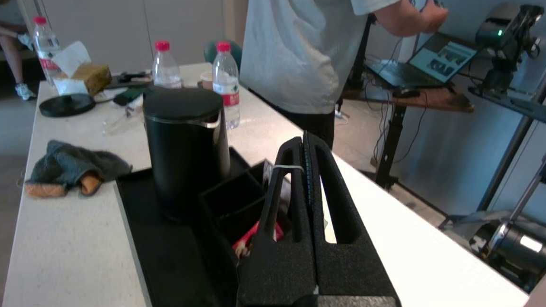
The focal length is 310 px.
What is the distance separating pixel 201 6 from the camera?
2.077 metres

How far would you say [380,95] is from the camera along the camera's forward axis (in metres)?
1.131

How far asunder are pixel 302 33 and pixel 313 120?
0.912 feet

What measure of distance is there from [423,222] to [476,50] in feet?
3.114

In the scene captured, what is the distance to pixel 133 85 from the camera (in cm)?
100.5

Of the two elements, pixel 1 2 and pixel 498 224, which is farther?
pixel 1 2

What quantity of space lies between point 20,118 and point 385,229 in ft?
11.186

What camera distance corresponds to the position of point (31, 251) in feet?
1.493

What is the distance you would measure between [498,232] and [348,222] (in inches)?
43.49

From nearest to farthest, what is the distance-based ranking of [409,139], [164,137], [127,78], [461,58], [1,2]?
1. [164,137]
2. [127,78]
3. [461,58]
4. [409,139]
5. [1,2]

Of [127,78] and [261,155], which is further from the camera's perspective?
[127,78]

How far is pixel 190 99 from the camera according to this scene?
463mm

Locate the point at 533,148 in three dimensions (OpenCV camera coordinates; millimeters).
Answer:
(1026, -21, 1175)

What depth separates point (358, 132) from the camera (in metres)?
2.407

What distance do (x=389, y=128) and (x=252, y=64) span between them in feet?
2.308

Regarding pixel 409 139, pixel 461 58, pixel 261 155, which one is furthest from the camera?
pixel 409 139

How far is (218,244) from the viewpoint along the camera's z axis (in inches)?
15.85

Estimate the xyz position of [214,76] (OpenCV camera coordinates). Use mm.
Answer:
(-143, -190, 757)

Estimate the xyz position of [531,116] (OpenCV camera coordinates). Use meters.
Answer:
(0.828, -0.120, 0.958)

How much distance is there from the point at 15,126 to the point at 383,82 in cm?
303.8

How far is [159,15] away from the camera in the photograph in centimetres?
196.8

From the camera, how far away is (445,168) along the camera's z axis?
1.495m
